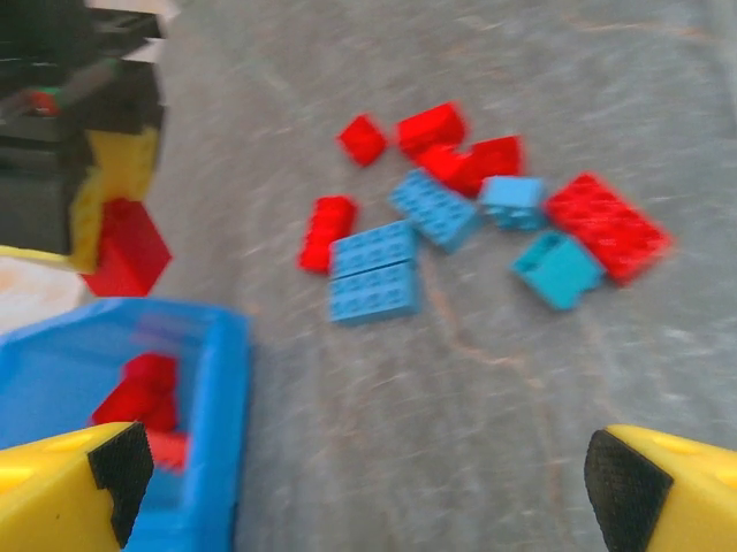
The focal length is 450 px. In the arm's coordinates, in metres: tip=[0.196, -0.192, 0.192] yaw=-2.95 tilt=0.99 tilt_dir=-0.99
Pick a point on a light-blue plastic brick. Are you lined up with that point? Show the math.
Light-blue plastic brick: pixel (441, 213)
Going straight down, the gripper lands at: (549, 467)
Offset right in the picture ≈ -0.040 m
Offset up in the picture ≈ 0.161 m
Picture right, in the arm's axes = (cos(yaw), sin(yaw)) = (cos(-2.95), sin(-2.95)) = (-0.982, -0.190)
Picture up, in the arm's axes = (-sin(yaw), cos(yaw)) = (0.190, -0.982)
Move = offset right * picture right + offset up * picture up = -0.040 * (-0.982, -0.190) + 0.161 * (0.190, -0.982) = (0.070, -0.151) m
New position = tip + move = (0.196, -0.192) + (0.070, -0.151) = (0.266, -0.343) m
Length of the move = sqrt(0.070^2 + (-0.151)^2) = 0.166 m
Lined up (within 0.02 m)? 0.166 >= 0.02, so no
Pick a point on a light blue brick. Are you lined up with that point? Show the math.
Light blue brick: pixel (389, 244)
Going straight down, the gripper lands at: (549, 467)
Offset right in the picture ≈ -0.081 m
Offset up in the picture ≈ 0.149 m
Picture right, in the arm's axes = (cos(yaw), sin(yaw)) = (cos(-2.95), sin(-2.95)) = (-0.982, -0.190)
Picture up, in the arm's axes = (-sin(yaw), cos(yaw)) = (0.190, -0.982)
Move = offset right * picture right + offset up * picture up = -0.081 * (-0.982, -0.190) + 0.149 * (0.190, -0.982) = (0.108, -0.131) m
New position = tip + move = (0.196, -0.192) + (0.108, -0.131) = (0.304, -0.323) m
Length of the move = sqrt(0.108^2 + (-0.131)^2) = 0.170 m
Lined up (within 0.02 m)? 0.170 >= 0.02, so no
